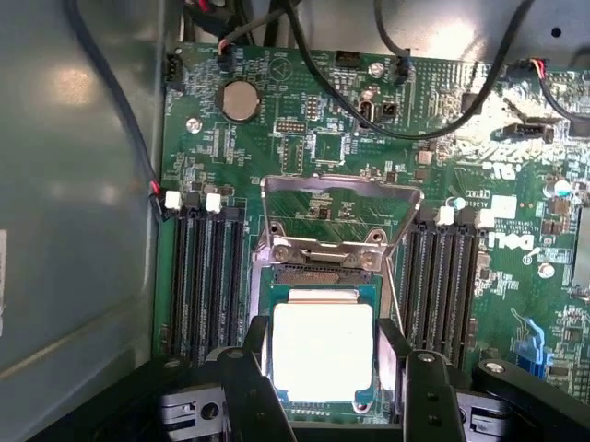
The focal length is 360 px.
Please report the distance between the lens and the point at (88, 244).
Around 0.140 m.
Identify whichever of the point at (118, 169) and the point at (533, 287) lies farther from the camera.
The point at (533, 287) sits farther back.
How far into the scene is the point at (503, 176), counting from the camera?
It's roughly 0.194 m from the lens.
